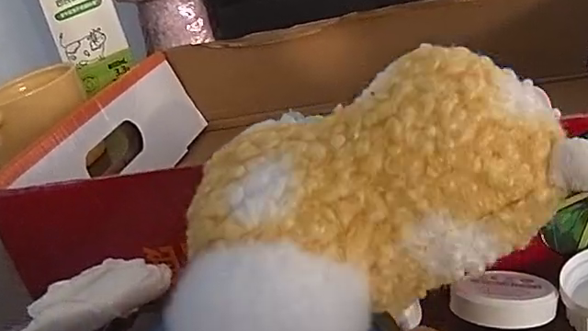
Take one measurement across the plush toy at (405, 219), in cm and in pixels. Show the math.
True size: about 4.5 cm
Endpoints: (342, 107), (442, 285)
Size in pixels = sqrt((442 - 342)^2 + (285 - 107)^2) = 204 px
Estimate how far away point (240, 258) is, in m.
0.134
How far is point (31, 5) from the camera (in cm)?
89.7
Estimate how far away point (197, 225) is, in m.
0.150
